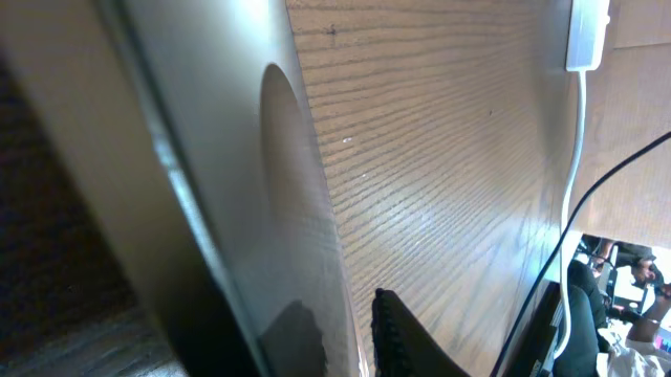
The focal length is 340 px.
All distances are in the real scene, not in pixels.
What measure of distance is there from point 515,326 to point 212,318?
3.09 inches

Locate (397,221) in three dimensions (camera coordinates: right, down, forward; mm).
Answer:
(27, 15, 155)

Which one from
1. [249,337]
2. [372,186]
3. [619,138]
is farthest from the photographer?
[619,138]

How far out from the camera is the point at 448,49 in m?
0.165

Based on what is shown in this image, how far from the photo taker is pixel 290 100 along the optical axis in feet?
0.302

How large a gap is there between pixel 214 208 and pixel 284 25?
0.167 ft

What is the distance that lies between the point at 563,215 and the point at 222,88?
551mm

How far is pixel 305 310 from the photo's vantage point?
0.348 ft

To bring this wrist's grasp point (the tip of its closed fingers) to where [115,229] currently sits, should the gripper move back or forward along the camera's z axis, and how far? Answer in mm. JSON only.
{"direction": "back", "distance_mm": 29}

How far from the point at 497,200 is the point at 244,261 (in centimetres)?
22.8

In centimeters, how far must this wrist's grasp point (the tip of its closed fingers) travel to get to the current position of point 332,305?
2.0

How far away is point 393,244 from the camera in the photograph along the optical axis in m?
0.156

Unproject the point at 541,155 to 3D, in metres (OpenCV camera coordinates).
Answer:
(0.209, -0.035, 0.348)

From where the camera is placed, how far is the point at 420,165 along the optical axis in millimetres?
163

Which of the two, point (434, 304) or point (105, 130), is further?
point (434, 304)

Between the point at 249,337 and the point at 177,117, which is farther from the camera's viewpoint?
the point at 249,337

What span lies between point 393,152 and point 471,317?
17.9 centimetres

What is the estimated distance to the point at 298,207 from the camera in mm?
98

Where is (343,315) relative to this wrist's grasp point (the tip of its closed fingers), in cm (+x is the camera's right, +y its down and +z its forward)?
(0.3, 1.1, 2.5)

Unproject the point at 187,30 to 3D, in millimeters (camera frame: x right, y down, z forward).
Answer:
(-31, -32, 69)

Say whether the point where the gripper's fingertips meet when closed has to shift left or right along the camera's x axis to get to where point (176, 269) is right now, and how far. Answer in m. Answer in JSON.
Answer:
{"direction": "left", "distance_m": 0.035}

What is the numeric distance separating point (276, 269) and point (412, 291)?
0.105 metres

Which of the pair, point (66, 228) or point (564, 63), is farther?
point (564, 63)

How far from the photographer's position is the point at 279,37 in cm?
8.7

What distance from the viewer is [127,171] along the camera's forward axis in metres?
0.066

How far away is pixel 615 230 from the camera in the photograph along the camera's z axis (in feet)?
2.537

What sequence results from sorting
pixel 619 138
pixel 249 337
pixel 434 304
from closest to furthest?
1. pixel 249 337
2. pixel 434 304
3. pixel 619 138
